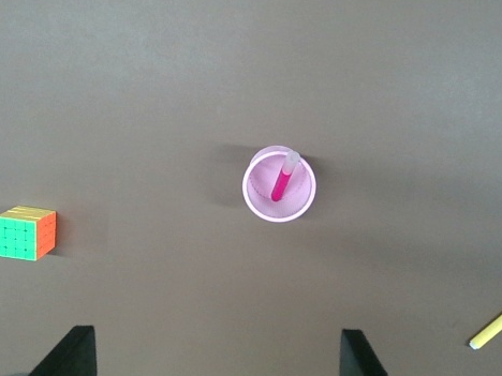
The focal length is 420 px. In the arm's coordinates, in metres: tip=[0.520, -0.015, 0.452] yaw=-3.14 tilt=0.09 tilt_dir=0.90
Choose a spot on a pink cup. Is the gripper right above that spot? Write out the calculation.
Pink cup: at (261, 174)
Going straight down, the gripper lands at: (255, 192)
Error right in the picture: about 0.008 m
Error up in the picture: about 0.025 m
Picture right, in the arm's axes = (cos(yaw), sin(yaw)) = (cos(-3.14), sin(-3.14)) = (-1.000, -0.002)
Picture up, in the arm's axes = (-sin(yaw), cos(yaw)) = (0.002, -1.000)
Move = error right * picture right + error up * picture up = 0.008 * (-1.000, -0.002) + 0.025 * (0.002, -1.000) = (-0.008, -0.025) m
Target = tip + move = (0.520, -0.015) + (-0.008, -0.025) = (0.512, -0.040) m
Length of the move = sqrt((-0.008)^2 + (-0.025)^2) = 0.026 m
Lined up (within 0.02 m)? 0.026 >= 0.02, so no
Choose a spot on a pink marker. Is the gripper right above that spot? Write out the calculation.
Pink marker: at (292, 158)
Going straight down, the gripper lands at: (255, 192)
Error right in the picture: about 0.047 m
Error up in the picture: about 0.053 m
Picture right, in the arm's axes = (cos(yaw), sin(yaw)) = (cos(-3.14), sin(-3.14)) = (-1.000, -0.002)
Picture up, in the arm's axes = (-sin(yaw), cos(yaw)) = (0.002, -1.000)
Move = error right * picture right + error up * picture up = 0.047 * (-1.000, -0.002) + 0.053 * (0.002, -1.000) = (-0.047, -0.053) m
Target = tip + move = (0.520, -0.015) + (-0.047, -0.053) = (0.473, -0.068) m
Length of the move = sqrt((-0.047)^2 + (-0.053)^2) = 0.071 m
Lined up (within 0.02 m)? 0.071 >= 0.02, so no
